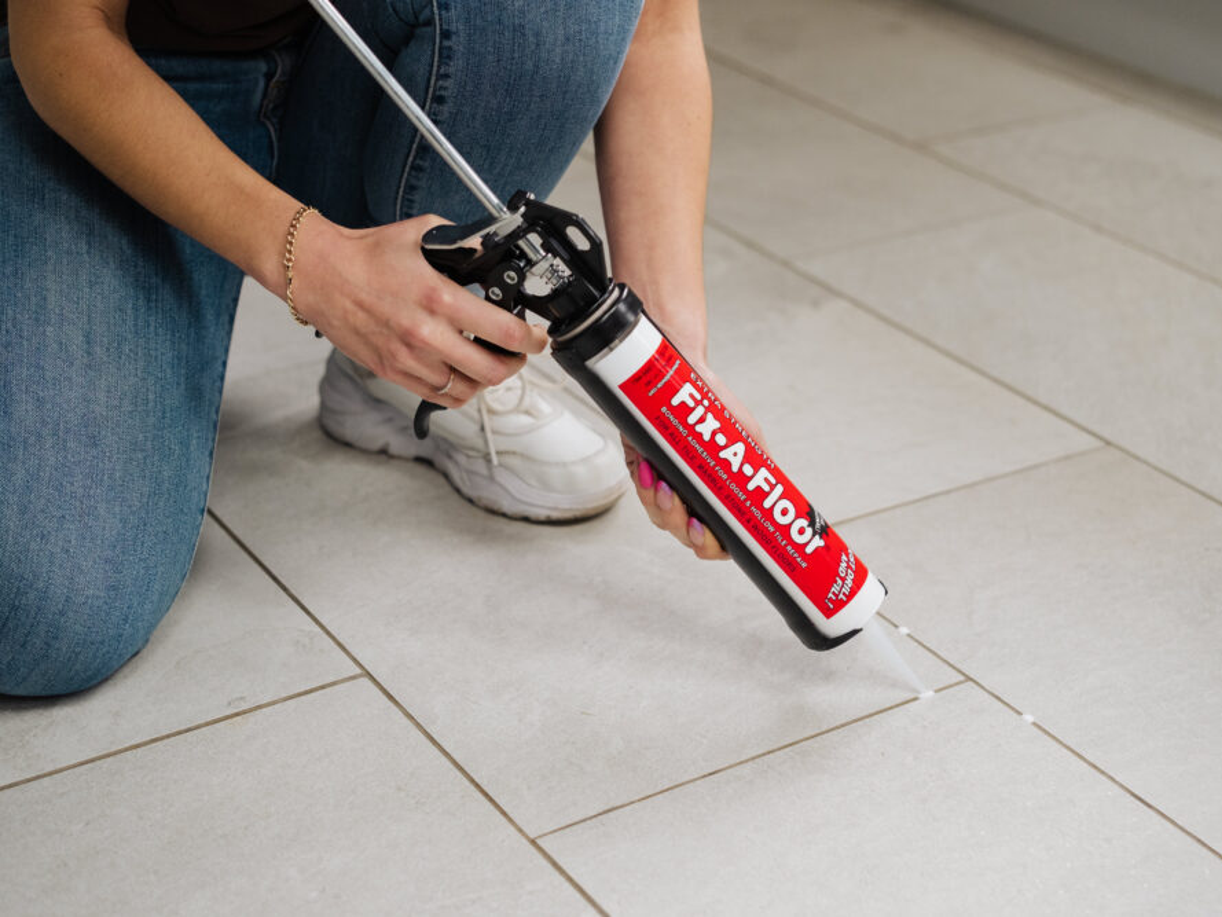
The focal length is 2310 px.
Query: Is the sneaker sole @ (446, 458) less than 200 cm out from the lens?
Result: Yes
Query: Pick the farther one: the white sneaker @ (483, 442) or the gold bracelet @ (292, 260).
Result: The white sneaker
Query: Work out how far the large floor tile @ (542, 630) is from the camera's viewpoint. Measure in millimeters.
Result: ~1414 mm
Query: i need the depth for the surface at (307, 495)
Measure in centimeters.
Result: ~153.1 cm
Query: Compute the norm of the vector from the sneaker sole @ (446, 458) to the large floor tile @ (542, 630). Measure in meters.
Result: ~0.185 m
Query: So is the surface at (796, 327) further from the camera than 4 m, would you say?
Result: No
